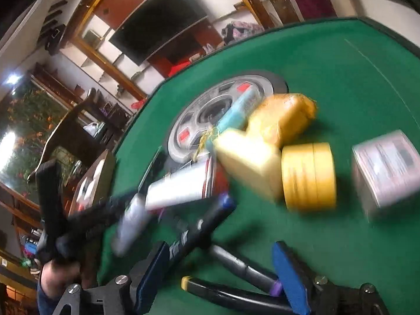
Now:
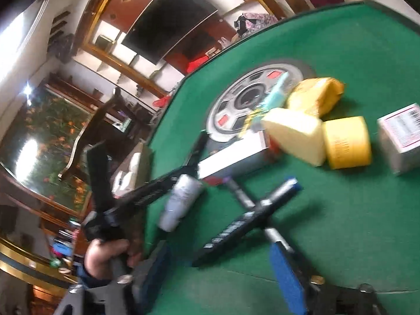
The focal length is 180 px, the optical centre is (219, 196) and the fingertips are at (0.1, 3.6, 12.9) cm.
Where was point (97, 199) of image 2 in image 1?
[48, 223]
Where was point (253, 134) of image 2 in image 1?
[205, 158]
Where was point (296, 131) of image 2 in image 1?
[246, 160]
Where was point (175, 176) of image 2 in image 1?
[129, 196]
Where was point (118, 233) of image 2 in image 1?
[70, 257]
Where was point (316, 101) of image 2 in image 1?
[279, 123]
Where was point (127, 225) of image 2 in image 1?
[79, 249]
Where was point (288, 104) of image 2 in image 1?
[248, 123]
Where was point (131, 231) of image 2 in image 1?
[83, 255]
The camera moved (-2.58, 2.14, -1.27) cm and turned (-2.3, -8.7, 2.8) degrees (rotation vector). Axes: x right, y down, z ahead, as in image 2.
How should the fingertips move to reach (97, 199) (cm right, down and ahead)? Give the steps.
In image 1: (48, 223)
Lens distortion: too large to triangulate
Estimated depth ≈ 17.8 cm
Right of the camera ≈ -14.4 cm
Down from the camera ≈ 0.4 cm
Offset = (right, down, depth) - fingertips = (-14.4, 0.4, 17.8) - (0.1, 3.6, 12.9) = (-14.5, -3.2, 4.9) cm
Between the fingers? no
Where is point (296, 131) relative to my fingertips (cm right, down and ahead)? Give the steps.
In image 1: (246, 160)
Lens distortion: too large to triangulate
Estimated depth ≈ 12.2 cm
Right of the camera ≈ 5.9 cm
Down from the camera ≈ -5.0 cm
Offset = (right, down, depth) - fingertips = (5.9, -5.0, 12.2) - (0.1, 3.6, 12.9) = (5.8, -8.6, -0.7) cm
Between the fingers? no
